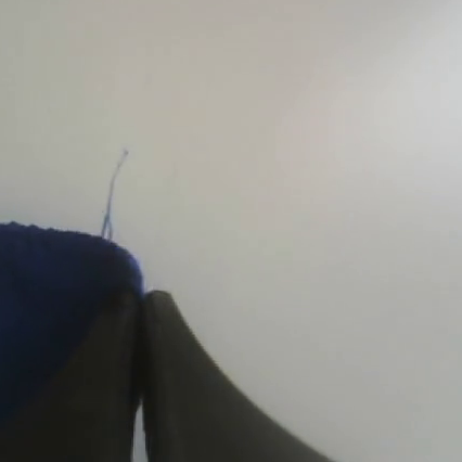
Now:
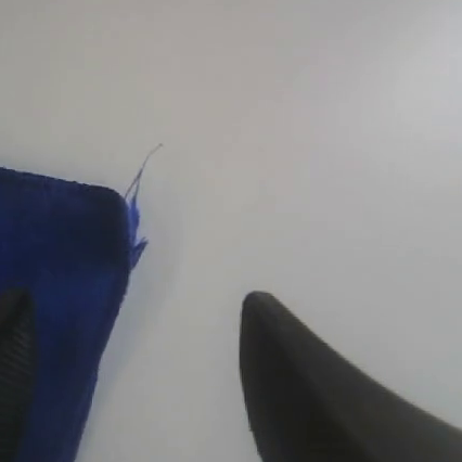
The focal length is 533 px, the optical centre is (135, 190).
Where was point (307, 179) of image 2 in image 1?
[301, 252]
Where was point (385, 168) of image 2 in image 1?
[407, 236]
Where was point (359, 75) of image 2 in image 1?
[366, 106]
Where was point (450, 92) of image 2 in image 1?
out of view
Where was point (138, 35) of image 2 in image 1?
[62, 48]
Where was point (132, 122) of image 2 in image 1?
[53, 171]
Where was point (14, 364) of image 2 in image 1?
on the gripper
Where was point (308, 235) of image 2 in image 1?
[305, 335]
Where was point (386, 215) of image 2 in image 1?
[412, 303]
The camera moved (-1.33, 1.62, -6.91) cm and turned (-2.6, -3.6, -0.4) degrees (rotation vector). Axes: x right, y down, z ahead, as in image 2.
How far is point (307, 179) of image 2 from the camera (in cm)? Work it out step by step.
Same point in image 1: (301, 252)
Lens distortion: small
With the camera's turn undone = (301, 252) rotated by (2.6, 3.6, 0.4) degrees = (337, 230)
Shift in y = 230 - 179 = 51 px
Pixels from centre = 230 - 190 = 40 px
Depth = (focal length * move down - pixels from centre * move ahead) / shift = (533 * 1.62 - 40 * (-6.91)) / 51 = (863.46 - (-276.4)) / 51 = 1139.86 / 51 = 22.4 cm
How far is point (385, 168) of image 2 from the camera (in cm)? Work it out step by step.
Same point in image 1: (407, 236)
Lens distortion: small
With the camera's turn undone = (407, 236) rotated by (2.6, 3.6, 0.4) degrees = (449, 215)
Shift in x = 449 - 385 = 64 px
Pixels from centre = 449 - 135 = 314 px
Depth = (focal length * move right - pixels from centre * move ahead) / shift = (533 * (-1.33) - 314 * (-6.91)) / 64 = (-708.89 - (-2169.74)) / 64 = 1460.85 / 64 = 22.8 cm
